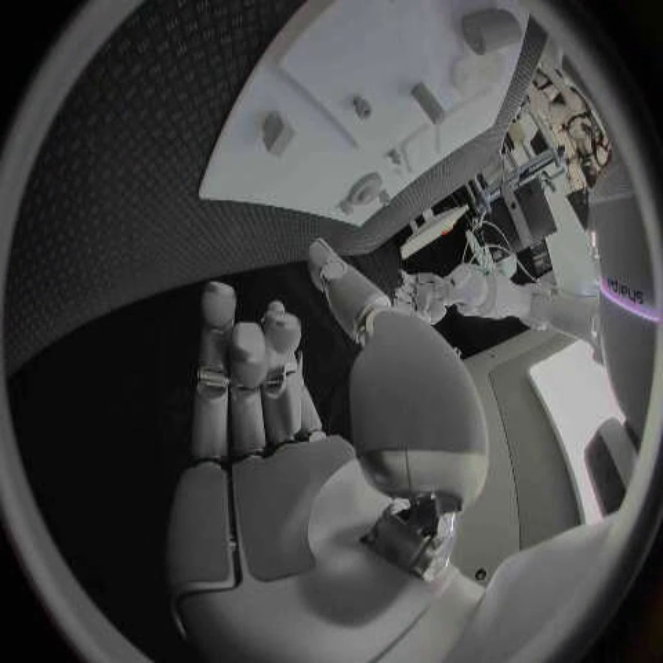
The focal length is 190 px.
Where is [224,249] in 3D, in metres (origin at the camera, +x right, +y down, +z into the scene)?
(-0.140, -0.090, 0.226)

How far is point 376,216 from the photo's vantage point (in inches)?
17.82

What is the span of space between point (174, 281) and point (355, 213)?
0.347 meters

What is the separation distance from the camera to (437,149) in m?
0.242

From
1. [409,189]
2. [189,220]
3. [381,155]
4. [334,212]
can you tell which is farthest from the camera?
[409,189]

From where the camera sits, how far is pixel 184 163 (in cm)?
9.7

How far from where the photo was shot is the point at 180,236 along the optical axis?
153 millimetres

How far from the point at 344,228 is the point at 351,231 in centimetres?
4.9

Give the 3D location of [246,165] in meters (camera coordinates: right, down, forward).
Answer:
(-0.072, -0.120, 0.134)

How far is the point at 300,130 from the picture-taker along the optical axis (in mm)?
129

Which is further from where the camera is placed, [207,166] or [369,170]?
[369,170]

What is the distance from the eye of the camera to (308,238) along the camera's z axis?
0.361 metres

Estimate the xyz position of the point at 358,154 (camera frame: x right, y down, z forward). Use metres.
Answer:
(0.042, -0.181, 0.195)

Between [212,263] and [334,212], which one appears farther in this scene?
[334,212]

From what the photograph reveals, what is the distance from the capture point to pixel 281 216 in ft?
0.799

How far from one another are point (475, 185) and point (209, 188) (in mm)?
1420

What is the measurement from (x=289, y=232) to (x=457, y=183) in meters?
0.647

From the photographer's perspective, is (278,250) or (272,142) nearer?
(272,142)

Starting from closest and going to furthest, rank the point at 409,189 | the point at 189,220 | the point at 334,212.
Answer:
the point at 189,220
the point at 334,212
the point at 409,189

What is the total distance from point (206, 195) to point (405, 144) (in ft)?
0.863

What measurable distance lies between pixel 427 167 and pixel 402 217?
0.996 feet

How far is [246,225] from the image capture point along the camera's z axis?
8.47 inches

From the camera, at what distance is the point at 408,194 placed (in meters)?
0.409
